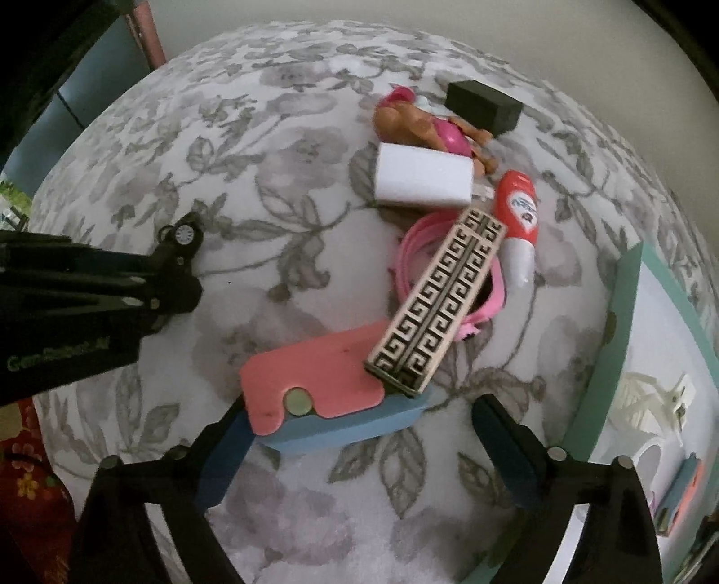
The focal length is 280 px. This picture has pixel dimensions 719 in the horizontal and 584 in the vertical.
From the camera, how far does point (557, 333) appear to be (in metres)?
0.122

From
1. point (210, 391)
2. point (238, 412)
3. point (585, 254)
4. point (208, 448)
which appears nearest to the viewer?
point (208, 448)

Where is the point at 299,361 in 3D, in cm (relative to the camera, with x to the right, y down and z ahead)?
(-2.4, 1.7, 10.0)

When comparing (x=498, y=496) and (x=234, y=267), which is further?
(x=234, y=267)

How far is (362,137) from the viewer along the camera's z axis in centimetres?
16.2

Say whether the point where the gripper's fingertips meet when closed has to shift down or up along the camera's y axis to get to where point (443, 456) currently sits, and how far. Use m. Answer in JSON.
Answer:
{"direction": "down", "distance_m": 0.025}

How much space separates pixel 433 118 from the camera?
0.124m

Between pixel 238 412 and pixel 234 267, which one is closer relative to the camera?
pixel 238 412

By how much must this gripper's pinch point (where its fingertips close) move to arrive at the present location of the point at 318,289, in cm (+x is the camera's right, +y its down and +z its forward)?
(-2.3, -4.9, 0.0)

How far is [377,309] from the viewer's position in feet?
0.415

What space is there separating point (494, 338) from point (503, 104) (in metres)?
0.173

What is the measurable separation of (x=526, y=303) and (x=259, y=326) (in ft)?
0.442

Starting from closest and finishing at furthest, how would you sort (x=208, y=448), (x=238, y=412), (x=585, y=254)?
(x=208, y=448), (x=238, y=412), (x=585, y=254)

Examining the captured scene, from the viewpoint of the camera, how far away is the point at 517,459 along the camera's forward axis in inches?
2.76

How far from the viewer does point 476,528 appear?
9.5 centimetres

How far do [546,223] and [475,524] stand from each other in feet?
0.577

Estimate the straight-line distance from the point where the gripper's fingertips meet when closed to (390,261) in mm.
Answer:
65

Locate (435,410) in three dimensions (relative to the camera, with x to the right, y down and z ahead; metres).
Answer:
(0.031, 0.041, 0.113)

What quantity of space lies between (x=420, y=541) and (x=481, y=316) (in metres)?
0.108

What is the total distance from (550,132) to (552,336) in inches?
7.77

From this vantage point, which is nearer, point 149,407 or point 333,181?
point 149,407

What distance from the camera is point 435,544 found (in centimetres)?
9.3

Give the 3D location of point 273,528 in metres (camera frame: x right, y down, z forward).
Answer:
(-0.042, 0.099, 0.096)

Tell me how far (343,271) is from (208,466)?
0.102m

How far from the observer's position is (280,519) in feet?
0.319

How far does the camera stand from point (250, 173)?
0.154 metres

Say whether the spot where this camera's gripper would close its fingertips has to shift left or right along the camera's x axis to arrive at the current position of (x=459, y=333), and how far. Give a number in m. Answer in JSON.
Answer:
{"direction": "right", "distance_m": 0.038}
